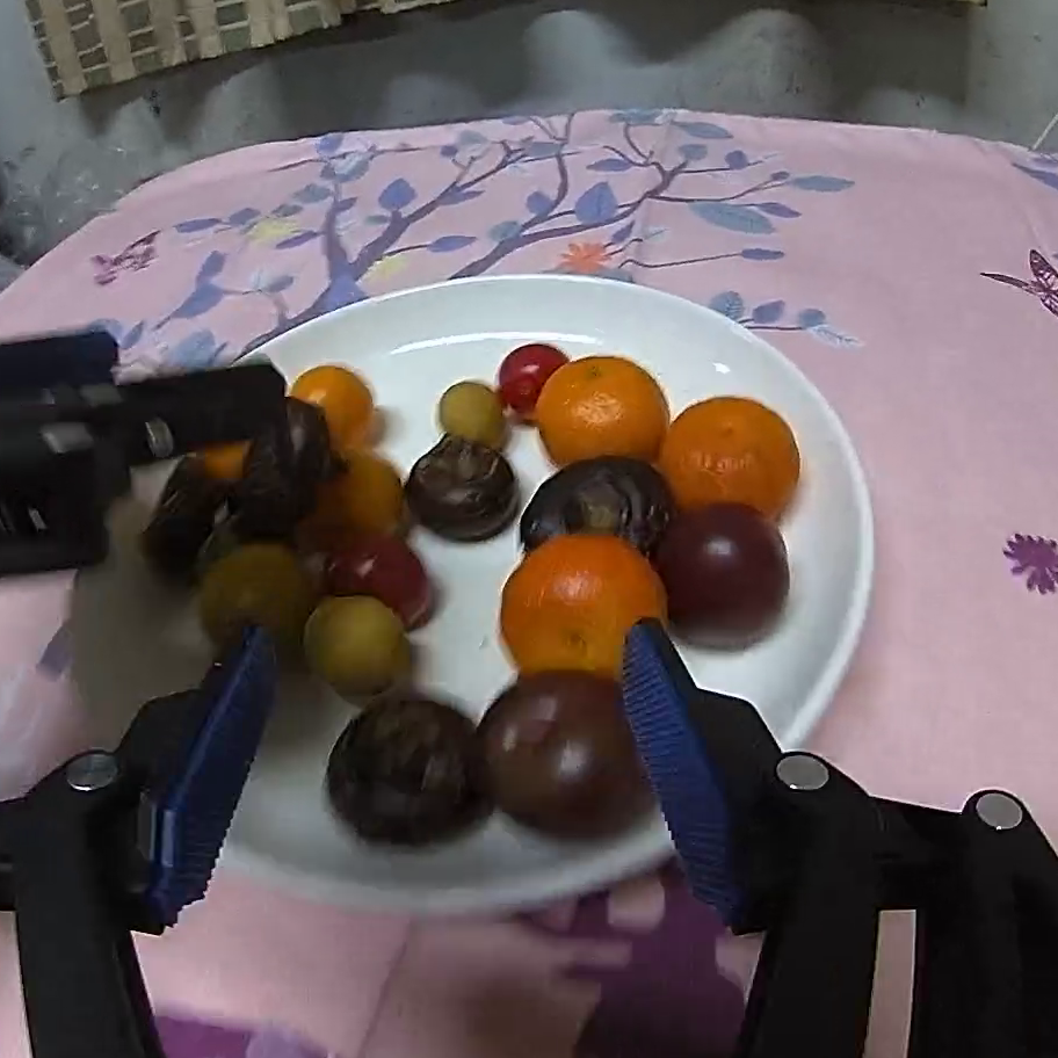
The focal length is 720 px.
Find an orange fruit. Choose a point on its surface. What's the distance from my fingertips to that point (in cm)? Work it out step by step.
Where the fingertips would meet: pixel (457, 648), depth ~ 12.9 cm
Orange fruit: pixel (572, 601), depth ~ 16.4 cm
Forward = object depth - fingertip depth = 16.4 - 12.9 = 3.5 cm
Right of the fingertips ~ 2.7 cm
Down from the fingertips ~ -0.1 cm
Total distance = sqrt(forward**2 + right**2 + down**2) = sqrt(3.5**2 + 2.7**2 + (-0.1)**2) = 4.4 cm
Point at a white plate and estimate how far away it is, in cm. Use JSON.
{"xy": [140, 643], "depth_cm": 21.1}
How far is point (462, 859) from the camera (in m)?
0.141
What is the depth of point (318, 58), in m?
0.947
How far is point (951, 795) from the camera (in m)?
0.135
